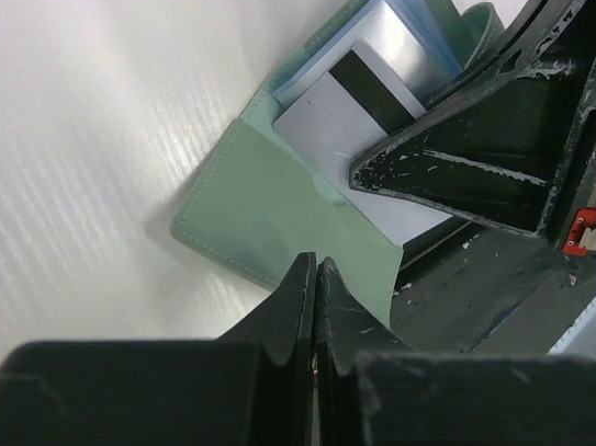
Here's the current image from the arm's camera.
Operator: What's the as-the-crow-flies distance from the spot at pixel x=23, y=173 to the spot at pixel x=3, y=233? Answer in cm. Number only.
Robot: 2.0
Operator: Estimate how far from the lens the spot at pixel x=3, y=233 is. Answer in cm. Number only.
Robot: 13.8
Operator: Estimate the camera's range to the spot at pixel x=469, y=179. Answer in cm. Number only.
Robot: 16.8
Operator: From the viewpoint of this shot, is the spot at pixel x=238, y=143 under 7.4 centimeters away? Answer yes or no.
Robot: No.
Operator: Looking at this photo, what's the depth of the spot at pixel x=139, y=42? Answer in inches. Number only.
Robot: 6.2
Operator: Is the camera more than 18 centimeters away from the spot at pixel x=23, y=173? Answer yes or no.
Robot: No.
